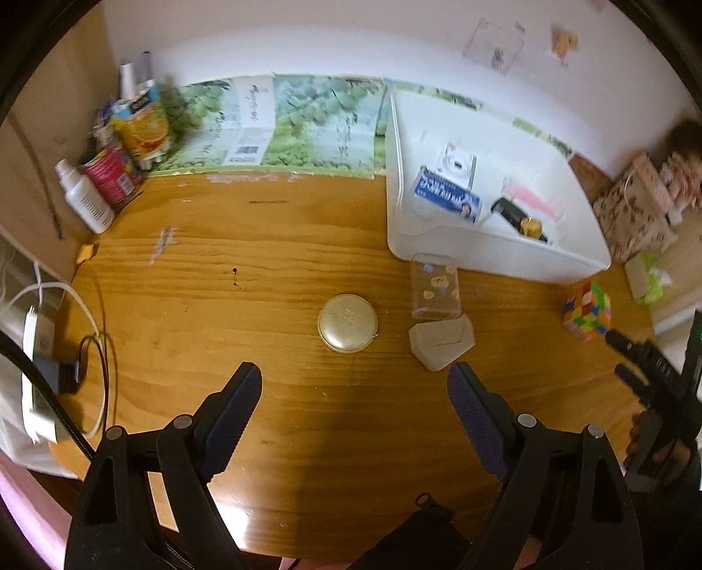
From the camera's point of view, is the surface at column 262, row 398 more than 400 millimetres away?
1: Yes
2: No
2: No
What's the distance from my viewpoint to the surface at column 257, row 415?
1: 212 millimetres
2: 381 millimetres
1: 212 millimetres
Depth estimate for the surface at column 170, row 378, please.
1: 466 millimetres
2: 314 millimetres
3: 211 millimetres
3: 211 millimetres
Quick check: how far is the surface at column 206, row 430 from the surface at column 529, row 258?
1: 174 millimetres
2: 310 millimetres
2: 310 millimetres
